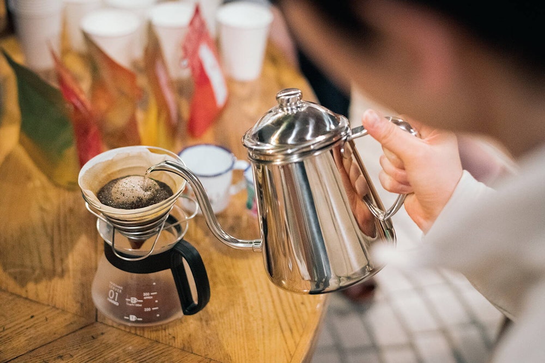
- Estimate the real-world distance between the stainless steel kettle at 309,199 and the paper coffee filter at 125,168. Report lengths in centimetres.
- 23.7 centimetres
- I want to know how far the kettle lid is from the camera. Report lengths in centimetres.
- 68.2 centimetres
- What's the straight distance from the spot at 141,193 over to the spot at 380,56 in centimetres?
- 34.9 centimetres
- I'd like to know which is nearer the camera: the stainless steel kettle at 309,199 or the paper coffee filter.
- the stainless steel kettle
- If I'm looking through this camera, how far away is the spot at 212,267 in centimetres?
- 88.4 centimetres
